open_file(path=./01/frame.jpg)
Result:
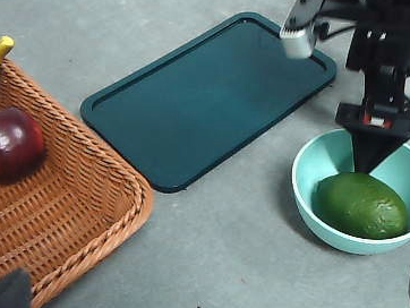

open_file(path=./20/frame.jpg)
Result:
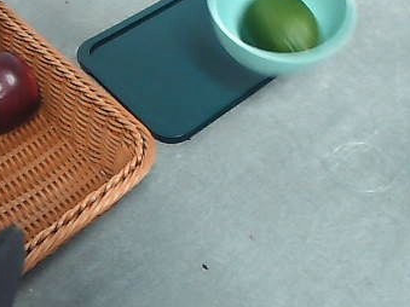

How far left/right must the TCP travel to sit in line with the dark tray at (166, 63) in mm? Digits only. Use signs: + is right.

-63

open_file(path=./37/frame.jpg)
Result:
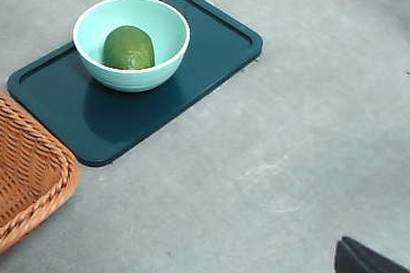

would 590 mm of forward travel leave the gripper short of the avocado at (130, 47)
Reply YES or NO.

NO

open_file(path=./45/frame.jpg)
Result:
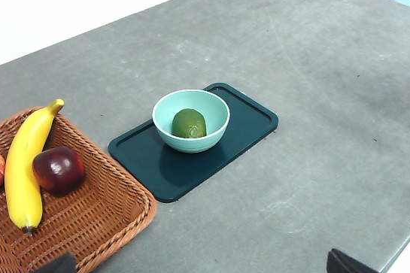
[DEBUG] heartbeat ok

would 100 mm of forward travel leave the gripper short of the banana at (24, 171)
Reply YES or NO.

YES

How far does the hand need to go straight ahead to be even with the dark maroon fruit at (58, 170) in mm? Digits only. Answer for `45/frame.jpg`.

311

